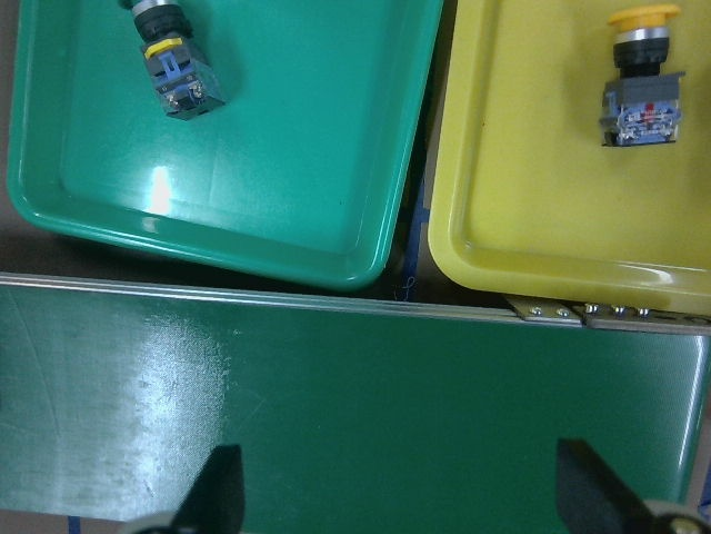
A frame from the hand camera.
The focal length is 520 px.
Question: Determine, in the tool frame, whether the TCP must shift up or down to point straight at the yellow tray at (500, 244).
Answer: Up.

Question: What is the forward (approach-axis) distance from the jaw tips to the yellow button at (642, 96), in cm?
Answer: 15.7 cm.

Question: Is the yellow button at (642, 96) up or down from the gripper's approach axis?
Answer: Up.

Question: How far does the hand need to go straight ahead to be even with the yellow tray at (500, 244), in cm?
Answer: 19.3 cm.

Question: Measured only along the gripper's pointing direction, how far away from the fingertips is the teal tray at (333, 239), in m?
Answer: 0.199 m.

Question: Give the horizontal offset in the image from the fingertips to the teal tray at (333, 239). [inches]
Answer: 1.1 in left.

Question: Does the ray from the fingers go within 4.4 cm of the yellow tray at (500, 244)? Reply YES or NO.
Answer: NO.

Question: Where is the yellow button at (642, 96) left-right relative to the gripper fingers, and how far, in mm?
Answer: 154 mm right.

